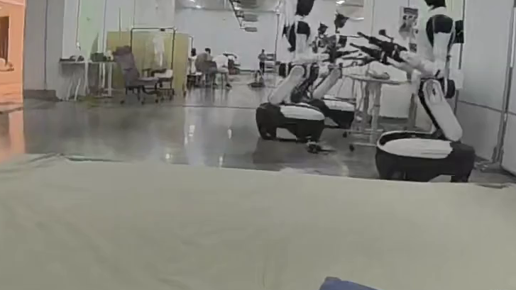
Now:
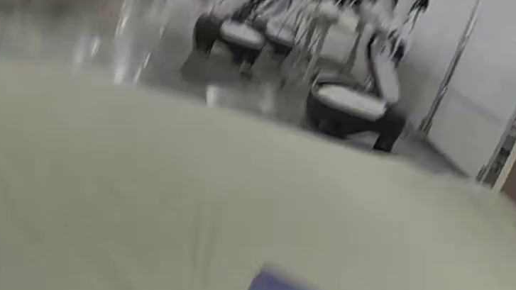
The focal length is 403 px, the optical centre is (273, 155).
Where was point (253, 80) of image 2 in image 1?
[323, 152]
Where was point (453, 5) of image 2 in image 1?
[491, 31]
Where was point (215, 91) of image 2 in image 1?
[288, 170]
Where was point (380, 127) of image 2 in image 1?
[451, 165]
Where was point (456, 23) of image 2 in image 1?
[498, 48]
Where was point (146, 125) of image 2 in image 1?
[216, 193]
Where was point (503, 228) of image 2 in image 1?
out of view
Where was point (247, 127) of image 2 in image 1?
[309, 182]
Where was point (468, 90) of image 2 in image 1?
out of view
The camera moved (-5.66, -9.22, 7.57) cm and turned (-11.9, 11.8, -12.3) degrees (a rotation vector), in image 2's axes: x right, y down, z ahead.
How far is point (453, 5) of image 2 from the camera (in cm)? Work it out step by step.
In image 1: (491, 31)
Lens distortion: too large to triangulate
Depth by eye ≈ 362.8 cm
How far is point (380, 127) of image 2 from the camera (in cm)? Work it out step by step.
In image 1: (451, 165)
Lens distortion: too large to triangulate
Depth by eye ≈ 277.7 cm
